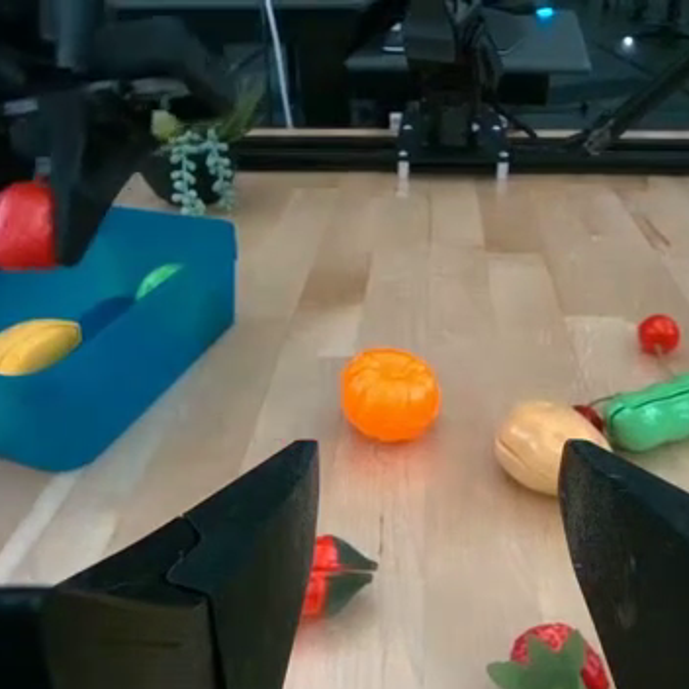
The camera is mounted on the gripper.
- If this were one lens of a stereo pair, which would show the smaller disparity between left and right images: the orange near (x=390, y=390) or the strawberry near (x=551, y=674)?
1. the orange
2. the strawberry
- 1
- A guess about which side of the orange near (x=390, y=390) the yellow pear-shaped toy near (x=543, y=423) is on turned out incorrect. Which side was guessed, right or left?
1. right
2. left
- 2
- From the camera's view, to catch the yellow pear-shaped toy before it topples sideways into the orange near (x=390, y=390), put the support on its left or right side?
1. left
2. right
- 1
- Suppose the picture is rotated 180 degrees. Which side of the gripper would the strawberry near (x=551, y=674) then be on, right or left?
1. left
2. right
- 1
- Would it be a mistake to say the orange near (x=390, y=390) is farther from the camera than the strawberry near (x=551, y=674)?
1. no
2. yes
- 1
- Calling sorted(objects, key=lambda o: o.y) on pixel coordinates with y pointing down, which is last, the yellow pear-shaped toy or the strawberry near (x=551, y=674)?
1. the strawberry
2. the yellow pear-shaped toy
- 1
